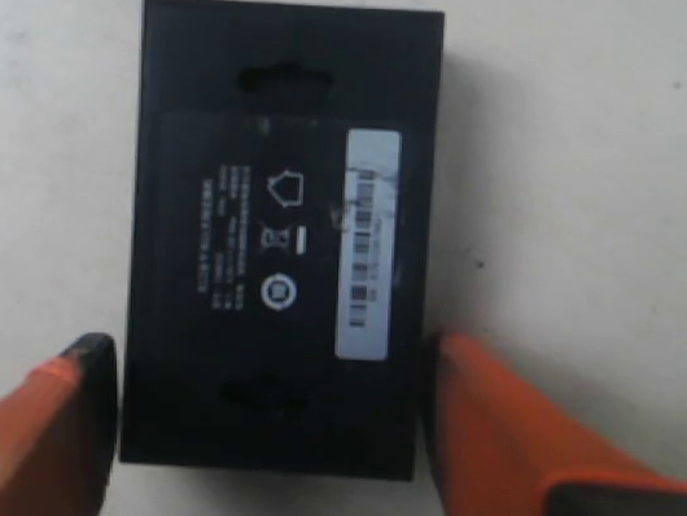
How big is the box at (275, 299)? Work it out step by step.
Physical span ~ 7.9 cm
Opposite edges: (265, 468), (294, 6)
Span in the image = sqrt((294 - 265)**2 + (468 - 6)**2) = 463 px
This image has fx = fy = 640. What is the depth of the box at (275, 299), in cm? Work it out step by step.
Distance = focal length * physical span / span in the image = 640 * 7.9 / 463 = 10.9 cm
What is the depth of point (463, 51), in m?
0.132
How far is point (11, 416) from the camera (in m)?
0.083
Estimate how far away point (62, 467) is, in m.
0.089
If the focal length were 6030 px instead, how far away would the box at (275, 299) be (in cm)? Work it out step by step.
Distance = focal length * physical span / span in the image = 6030 * 7.9 / 463 = 102.9 cm
